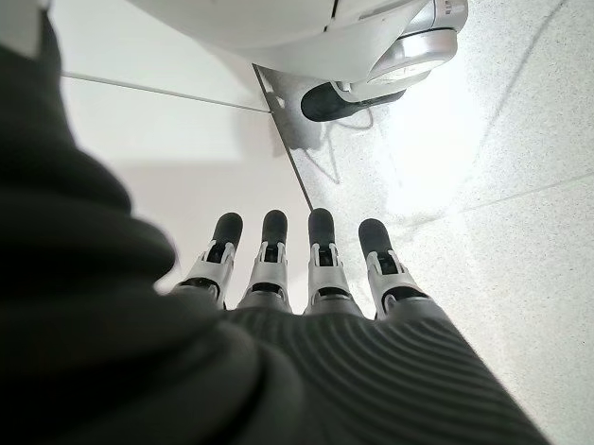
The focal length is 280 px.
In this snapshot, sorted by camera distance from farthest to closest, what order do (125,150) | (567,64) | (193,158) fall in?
(567,64) → (193,158) → (125,150)

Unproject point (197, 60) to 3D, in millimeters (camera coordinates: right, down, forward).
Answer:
(-113, -183, 312)

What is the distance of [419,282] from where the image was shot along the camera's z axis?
576 mm

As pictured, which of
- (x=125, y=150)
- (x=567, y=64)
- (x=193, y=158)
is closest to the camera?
(x=125, y=150)

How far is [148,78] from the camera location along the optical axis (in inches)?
8.91

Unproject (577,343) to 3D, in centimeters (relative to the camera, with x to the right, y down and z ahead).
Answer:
(50.3, 21.8, 53.0)

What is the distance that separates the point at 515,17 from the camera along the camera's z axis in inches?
17.43

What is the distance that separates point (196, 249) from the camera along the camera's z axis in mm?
217

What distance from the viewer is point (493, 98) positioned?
0.475 meters

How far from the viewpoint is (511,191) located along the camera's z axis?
19.82 inches

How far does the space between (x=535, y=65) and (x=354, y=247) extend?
0.403 metres

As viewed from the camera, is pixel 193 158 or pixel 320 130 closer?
pixel 193 158

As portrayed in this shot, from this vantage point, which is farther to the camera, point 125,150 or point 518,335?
point 518,335

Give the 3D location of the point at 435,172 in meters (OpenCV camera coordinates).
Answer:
(0.244, -0.088, 0.521)

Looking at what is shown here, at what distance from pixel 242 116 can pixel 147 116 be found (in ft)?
0.600

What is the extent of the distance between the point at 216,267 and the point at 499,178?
1.813ft

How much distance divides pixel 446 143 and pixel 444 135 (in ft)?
0.046

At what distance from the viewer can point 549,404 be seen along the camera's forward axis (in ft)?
1.866

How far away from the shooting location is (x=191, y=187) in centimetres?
23.5

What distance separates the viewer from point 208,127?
11.39 inches

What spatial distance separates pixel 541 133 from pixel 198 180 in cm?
53.5

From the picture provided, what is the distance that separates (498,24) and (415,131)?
18.8 cm
